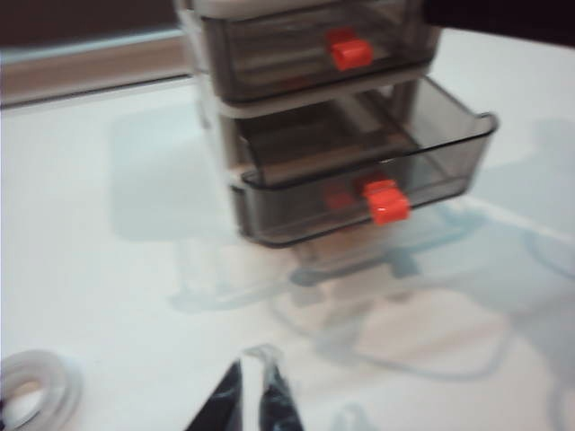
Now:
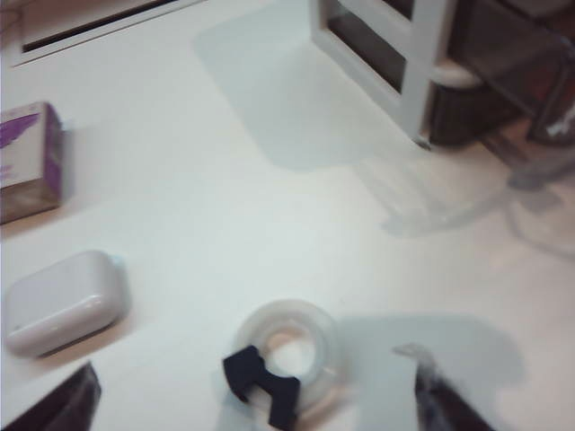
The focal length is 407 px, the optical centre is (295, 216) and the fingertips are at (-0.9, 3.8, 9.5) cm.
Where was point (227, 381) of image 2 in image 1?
out of view
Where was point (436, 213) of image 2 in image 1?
[220, 293]
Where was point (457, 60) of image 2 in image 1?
[244, 167]
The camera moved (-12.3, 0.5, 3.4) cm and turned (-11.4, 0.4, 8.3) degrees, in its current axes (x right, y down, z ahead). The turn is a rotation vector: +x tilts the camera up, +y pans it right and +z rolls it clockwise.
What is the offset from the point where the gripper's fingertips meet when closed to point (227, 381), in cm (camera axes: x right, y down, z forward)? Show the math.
Match in image 1: out of view, so can't triangulate
Estimated depth ~ 17.3 cm
Right of the camera = (x - centre x) * depth / focal length = (227 - 295) * 17.3 / 407 = -2.9 cm
Down from the camera = (y - centre y) * depth / focal length = (381 - 216) * 17.3 / 407 = 7.0 cm
From the fingertips = (right, down, depth) - fingertips = (-2.9, 7.0, 17.3) - (-0.9, 3.8, 9.5) = (-2.0, 3.2, 7.8) cm
Between the fingers? no
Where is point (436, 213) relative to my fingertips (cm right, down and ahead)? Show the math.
Match in image 1: (220, 293)
Lens distortion: small
Without the rotation = (220, 293) rotated by (11.4, -0.4, -8.3) degrees = (224, 221)
Disparity in x = 224 - 436 = -212 px
Pixels from centre = 224 - 295 = -71 px
Depth = (focal length * move right - pixels from centre * move ahead) / disparity = (407 * (-12.3) - (-71) * 3.4) / (-212) = (-5006.1 - (-241.4)) / (-212) = -4764.7 / (-212) = 22.5 cm
Right of the camera = (x - centre x) * depth / focal length = (436 - 295) * 22.5 / 407 = 7.8 cm
Down from the camera = (y - centre y) * depth / focal length = (213 - 216) * 22.5 / 407 = -0.2 cm
From the fingertips = (right, down, depth) - fingertips = (7.8, -0.2, 22.5) - (-0.9, 3.8, 9.5) = (8.7, -4.0, 13.0) cm
Between the fingers? no
